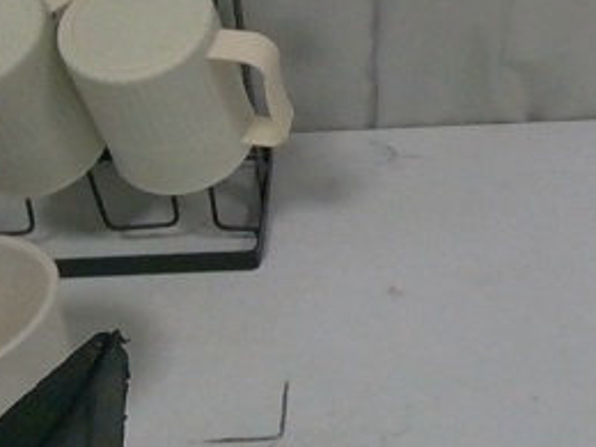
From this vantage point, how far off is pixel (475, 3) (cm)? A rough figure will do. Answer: 56 cm
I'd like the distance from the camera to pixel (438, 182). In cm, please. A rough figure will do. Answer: 58 cm
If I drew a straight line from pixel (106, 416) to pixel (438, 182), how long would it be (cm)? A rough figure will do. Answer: 50 cm
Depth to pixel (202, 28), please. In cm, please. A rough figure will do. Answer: 43 cm
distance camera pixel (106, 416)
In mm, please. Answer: 98 mm
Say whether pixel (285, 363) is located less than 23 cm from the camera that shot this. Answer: No
